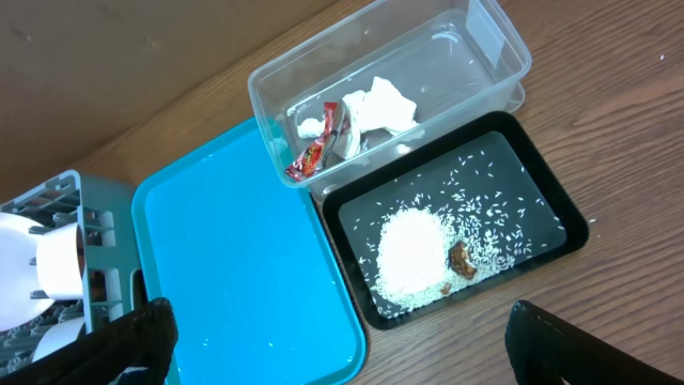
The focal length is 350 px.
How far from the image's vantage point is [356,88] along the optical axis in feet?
1.751

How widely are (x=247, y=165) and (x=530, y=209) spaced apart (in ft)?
1.352

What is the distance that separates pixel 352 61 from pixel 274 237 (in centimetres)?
29.5

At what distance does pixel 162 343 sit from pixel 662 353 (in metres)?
0.483

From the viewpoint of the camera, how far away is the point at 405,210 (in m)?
0.469

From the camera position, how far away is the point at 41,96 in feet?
1.755

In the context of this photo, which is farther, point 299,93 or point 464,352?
point 299,93

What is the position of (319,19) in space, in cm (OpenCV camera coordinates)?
(-3.4, -29.5, 59.7)

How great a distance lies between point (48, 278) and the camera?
47.9 centimetres

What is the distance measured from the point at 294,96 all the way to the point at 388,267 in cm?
30.0

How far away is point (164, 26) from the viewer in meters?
0.511

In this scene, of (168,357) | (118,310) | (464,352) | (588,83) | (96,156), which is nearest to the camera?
(168,357)

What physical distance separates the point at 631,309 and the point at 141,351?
1.560 ft

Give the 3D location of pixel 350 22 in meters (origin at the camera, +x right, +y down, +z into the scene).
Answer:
(0.015, -0.231, 0.477)

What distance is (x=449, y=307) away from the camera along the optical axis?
42.6cm

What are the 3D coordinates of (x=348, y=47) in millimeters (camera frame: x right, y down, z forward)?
(15, -213, 514)

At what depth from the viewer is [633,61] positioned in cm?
43.3

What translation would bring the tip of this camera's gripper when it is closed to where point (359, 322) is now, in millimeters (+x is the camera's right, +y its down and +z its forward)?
(27, 134, 350)

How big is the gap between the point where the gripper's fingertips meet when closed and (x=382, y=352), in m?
0.385

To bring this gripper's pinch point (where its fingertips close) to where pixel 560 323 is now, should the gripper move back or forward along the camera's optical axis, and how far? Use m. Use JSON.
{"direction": "back", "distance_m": 0.018}

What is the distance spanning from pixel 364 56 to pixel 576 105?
0.297 metres

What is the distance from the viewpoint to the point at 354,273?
1.521 feet

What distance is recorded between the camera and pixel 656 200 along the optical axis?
1.279ft

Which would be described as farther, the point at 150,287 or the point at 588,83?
the point at 150,287

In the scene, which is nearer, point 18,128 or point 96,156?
point 18,128

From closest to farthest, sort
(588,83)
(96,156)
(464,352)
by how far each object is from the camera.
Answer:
(464,352) → (588,83) → (96,156)

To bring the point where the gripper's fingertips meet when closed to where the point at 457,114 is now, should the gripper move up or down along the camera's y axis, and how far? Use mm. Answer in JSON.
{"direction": "up", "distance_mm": 123}
